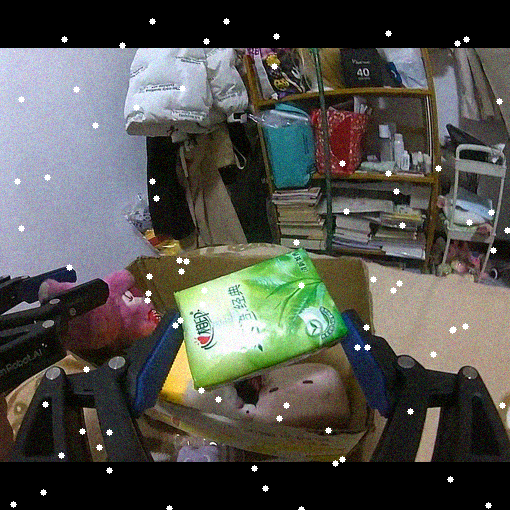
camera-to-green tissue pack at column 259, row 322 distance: 105 mm
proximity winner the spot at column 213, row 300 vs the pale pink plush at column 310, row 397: the spot at column 213, row 300
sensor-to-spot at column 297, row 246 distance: 1083 mm
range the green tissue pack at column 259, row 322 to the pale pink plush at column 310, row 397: 89 mm
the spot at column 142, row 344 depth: 83 mm
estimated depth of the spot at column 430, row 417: 141 mm
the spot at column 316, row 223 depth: 985 mm
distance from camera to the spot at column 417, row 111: 737 mm
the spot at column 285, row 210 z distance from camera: 1015 mm
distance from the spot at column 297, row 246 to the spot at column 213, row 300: 993 mm
